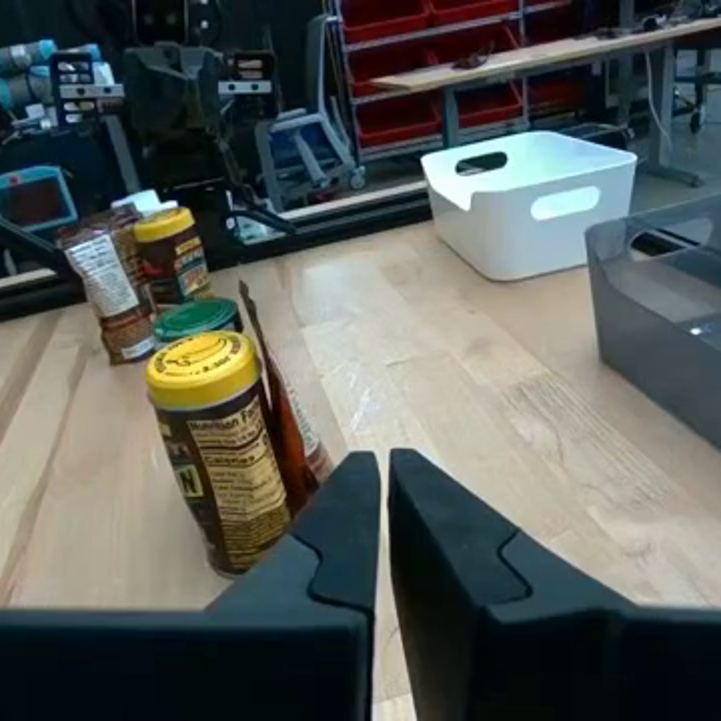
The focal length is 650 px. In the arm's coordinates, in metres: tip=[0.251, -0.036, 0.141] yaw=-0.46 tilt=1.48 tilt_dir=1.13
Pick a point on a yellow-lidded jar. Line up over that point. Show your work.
Yellow-lidded jar: at (205, 371)
Going straight down, the gripper lands: below the picture
Gap right in the picture: about -0.067 m
Gap up in the picture: about 0.143 m
Picture right, in the arm's axes = (cos(yaw), sin(yaw)) = (cos(-0.46), sin(-0.46)) = (0.896, -0.444)
Picture up, in the arm's axes = (-sin(yaw), cos(yaw)) = (0.444, 0.896)
Move = gap right * picture right + gap up * picture up = -0.067 * (0.896, -0.444) + 0.143 * (0.444, 0.896) = (0.003, 0.158) m
Target = tip + move = (0.251, -0.036) + (0.003, 0.158) = (0.254, 0.122) m
Distance to move = sqrt(0.003^2 + 0.158^2) = 0.158 m
Lined up to begin with (within 0.02 m)? 0.158 >= 0.02, so no
